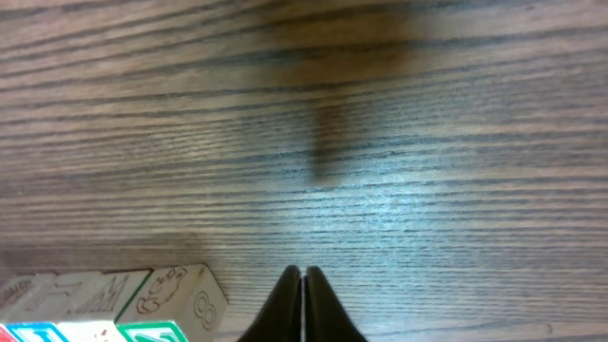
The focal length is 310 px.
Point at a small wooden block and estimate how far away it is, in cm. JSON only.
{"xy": [174, 313], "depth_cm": 12.3}
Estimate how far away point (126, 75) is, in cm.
10.4
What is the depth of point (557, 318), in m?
0.129
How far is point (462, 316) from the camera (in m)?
0.136
